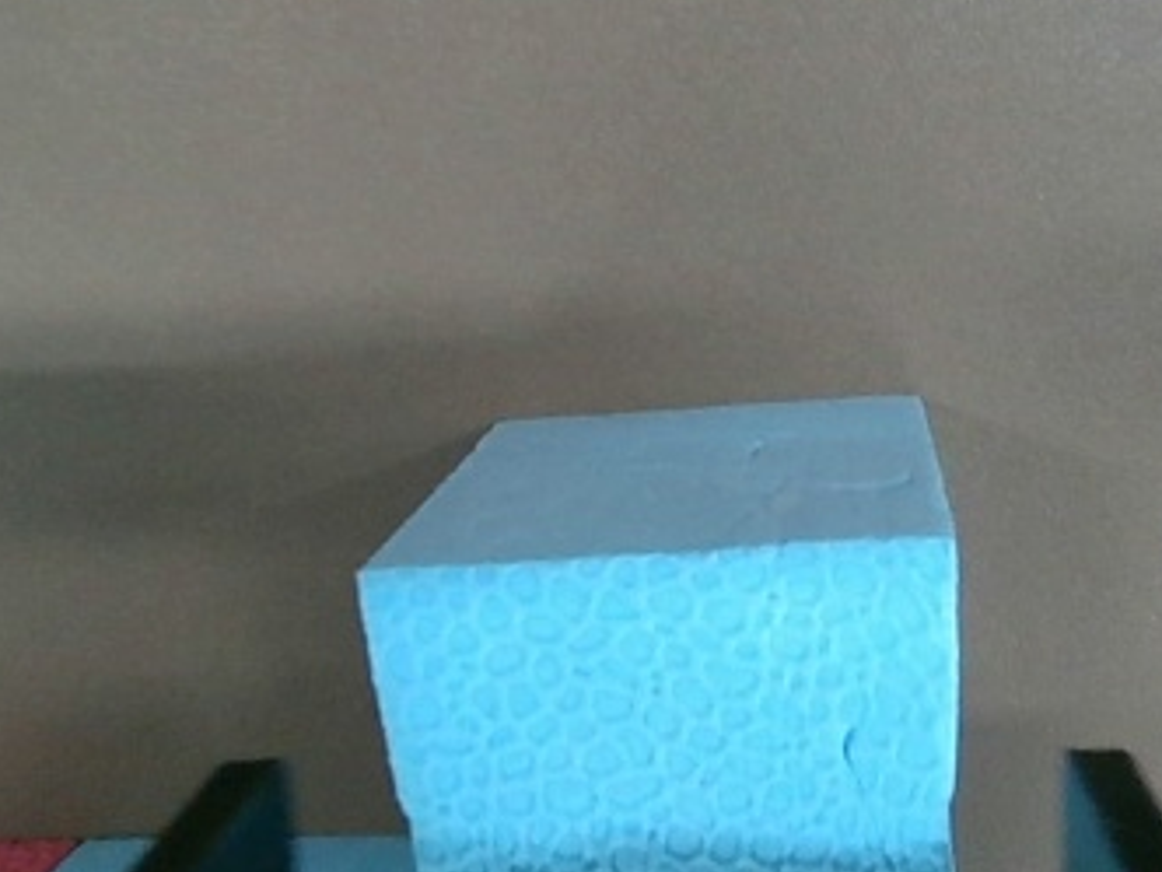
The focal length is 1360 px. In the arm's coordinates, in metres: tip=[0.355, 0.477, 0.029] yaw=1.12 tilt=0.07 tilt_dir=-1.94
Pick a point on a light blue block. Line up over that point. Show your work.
Light blue block: at (670, 688)
Where the gripper would land: (679, 782)
Gap right in the image ≈ 0.004 m
Gap up in the image ≈ 0.026 m
Image right, in the arm's axes = (cos(yaw), sin(yaw)) = (cos(1.12), sin(1.12)) = (0.436, 0.900)
Image up, in the arm's axes = (-sin(yaw), cos(yaw)) = (-0.900, 0.436)
Move = gap right × image right + gap up × image up = 0.004 × (0.436, 0.900) + 0.026 × (-0.900, 0.436) = (-0.022, 0.015) m
New position = tip + move = (0.355, 0.477) + (-0.022, 0.015) = (0.333, 0.492) m
Length of the move = √((-0.022)² + 0.015²) = 0.027 m
Already lined up (within 0.02 m)? 0.027 ≥ 0.02, so no
